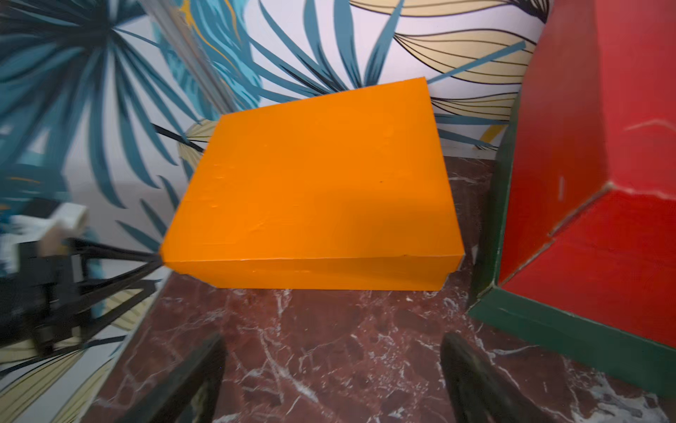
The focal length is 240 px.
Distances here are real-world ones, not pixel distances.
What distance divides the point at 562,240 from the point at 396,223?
0.13m

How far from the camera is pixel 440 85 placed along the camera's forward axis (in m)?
0.36

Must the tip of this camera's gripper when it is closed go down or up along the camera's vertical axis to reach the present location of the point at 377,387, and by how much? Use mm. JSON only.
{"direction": "down", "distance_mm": 138}

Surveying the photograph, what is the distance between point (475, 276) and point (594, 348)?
103 mm

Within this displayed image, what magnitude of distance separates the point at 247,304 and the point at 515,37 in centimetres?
48.2

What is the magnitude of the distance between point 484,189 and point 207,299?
456 mm

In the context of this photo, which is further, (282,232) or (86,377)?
(86,377)

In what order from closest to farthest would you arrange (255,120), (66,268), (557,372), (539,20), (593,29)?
(593,29), (66,268), (557,372), (539,20), (255,120)

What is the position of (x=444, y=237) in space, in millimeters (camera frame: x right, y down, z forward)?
(101, 25, 215)

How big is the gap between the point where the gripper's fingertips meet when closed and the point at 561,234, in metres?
0.12

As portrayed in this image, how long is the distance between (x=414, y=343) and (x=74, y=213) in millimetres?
416

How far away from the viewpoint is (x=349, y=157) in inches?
11.48

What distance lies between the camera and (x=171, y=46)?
42.4 centimetres

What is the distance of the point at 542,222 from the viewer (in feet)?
0.43

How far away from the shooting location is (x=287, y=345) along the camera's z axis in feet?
1.02

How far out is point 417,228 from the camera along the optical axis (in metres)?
0.23

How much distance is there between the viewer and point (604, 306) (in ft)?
0.47

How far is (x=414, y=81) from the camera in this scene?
33.5 centimetres

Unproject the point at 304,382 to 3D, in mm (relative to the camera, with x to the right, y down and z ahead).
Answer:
(-33, 196, 287)

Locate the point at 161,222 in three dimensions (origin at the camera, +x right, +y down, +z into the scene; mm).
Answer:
(-330, 26, 457)

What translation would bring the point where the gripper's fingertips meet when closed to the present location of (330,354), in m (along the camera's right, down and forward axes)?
(-0.003, 0.119, 0.201)

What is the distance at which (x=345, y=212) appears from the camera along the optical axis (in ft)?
0.83

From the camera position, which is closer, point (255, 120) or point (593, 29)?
point (593, 29)

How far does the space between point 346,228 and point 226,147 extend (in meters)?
0.24

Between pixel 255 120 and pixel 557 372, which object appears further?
pixel 255 120

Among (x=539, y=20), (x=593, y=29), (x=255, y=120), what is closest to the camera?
(x=593, y=29)

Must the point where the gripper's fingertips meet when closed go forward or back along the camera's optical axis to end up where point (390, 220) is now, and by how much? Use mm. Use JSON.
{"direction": "forward", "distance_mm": 142}
